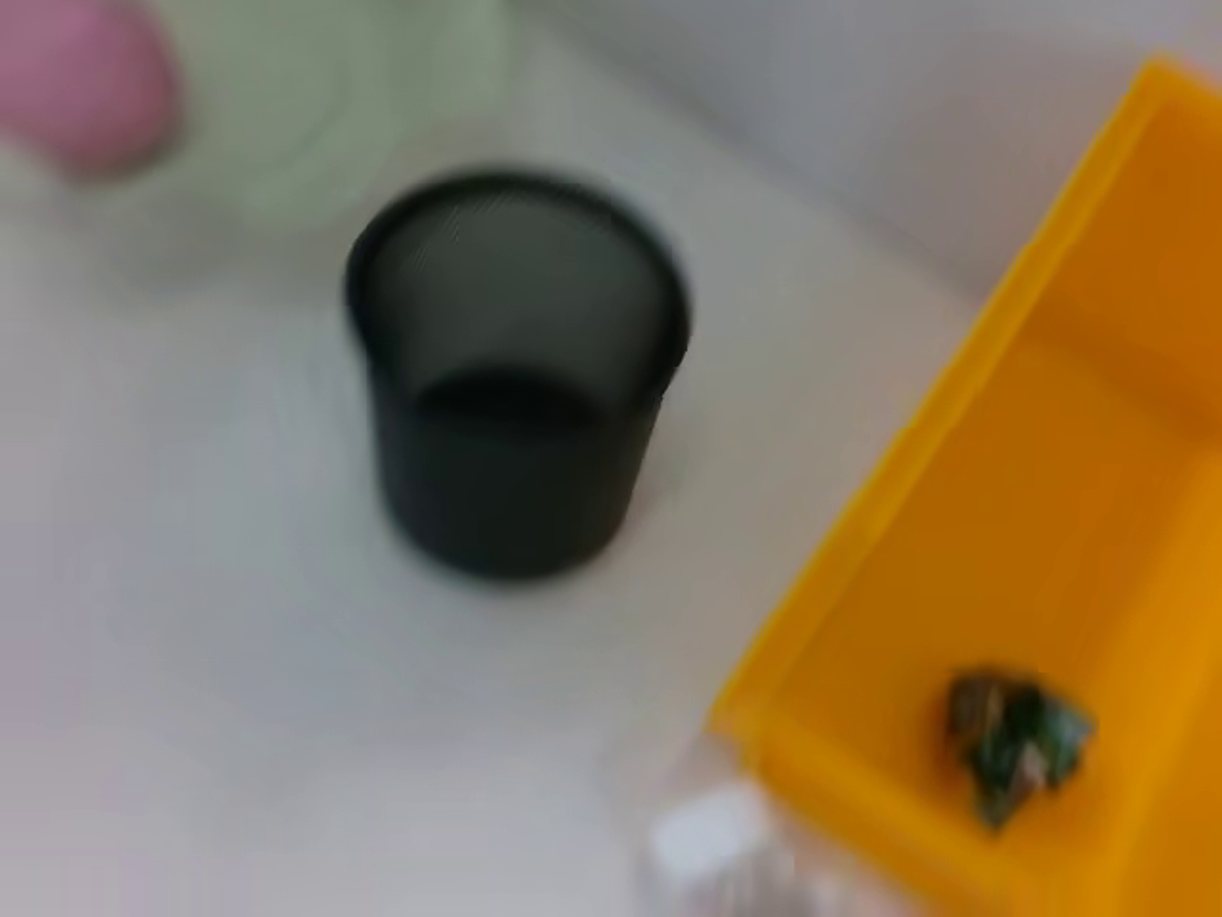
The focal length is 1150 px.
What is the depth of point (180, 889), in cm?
30.2
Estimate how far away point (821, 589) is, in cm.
29.8
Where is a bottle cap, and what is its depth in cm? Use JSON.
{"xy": [707, 843], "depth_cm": 32.0}
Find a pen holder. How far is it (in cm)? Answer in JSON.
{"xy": [518, 363], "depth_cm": 37.3}
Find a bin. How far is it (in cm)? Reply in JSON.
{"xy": [1072, 478], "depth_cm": 40.3}
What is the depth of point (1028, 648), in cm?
37.0
